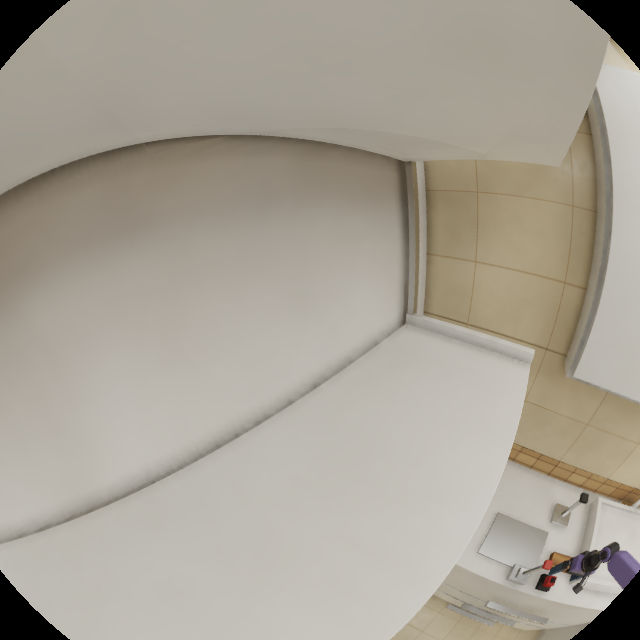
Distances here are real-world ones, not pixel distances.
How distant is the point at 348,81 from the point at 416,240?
527 mm

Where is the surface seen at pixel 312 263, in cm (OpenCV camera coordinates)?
(-1.4, -10.4, 44.1)

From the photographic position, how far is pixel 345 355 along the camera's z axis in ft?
1.922

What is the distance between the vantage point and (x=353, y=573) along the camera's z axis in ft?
0.576

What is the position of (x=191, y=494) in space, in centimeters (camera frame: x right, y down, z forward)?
(-20.3, 27.5, 28.0)

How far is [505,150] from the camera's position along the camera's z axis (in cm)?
28.5

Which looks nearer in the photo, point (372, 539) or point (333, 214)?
point (372, 539)

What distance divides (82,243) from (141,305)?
116mm

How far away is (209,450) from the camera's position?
1.248ft

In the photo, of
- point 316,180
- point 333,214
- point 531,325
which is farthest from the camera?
point 531,325

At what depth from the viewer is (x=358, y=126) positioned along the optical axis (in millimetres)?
276

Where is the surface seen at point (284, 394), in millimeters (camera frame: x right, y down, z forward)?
(-72, 151, 478)

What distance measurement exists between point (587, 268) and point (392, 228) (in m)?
0.595

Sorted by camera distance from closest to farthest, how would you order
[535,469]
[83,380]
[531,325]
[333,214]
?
1. [83,380]
2. [333,214]
3. [531,325]
4. [535,469]

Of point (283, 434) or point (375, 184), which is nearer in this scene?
point (283, 434)

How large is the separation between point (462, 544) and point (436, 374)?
36.8cm

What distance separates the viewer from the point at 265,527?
24.1 centimetres

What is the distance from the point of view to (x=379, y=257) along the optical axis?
581 mm

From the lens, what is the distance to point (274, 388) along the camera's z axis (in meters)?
0.456

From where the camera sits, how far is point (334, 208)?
44.0 centimetres

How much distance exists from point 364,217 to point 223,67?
1.451 feet

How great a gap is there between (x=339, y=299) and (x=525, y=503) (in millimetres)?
1058

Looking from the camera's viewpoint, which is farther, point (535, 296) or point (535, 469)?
point (535, 469)
